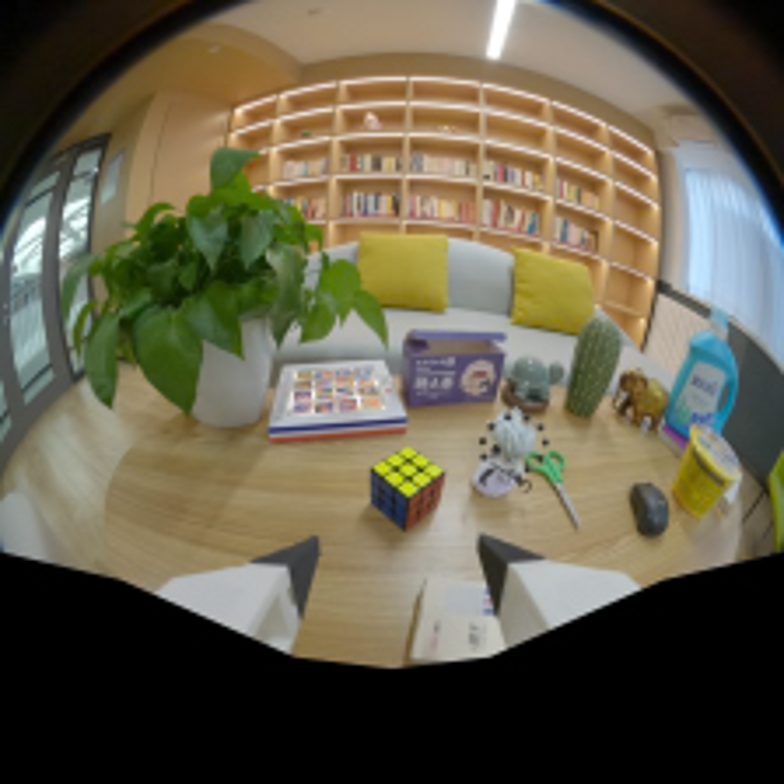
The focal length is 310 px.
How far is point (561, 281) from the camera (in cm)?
109.6
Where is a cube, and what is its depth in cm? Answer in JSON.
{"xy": [407, 484], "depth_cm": 27.2}
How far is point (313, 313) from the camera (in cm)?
43.5
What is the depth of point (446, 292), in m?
1.157
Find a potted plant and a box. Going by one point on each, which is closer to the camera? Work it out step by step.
Potted plant: at (201, 299), depth ≈ 24.6 cm
Box: at (439, 369), depth ≈ 45.5 cm
Comparison: 24.6 < 45.5
Answer: potted plant
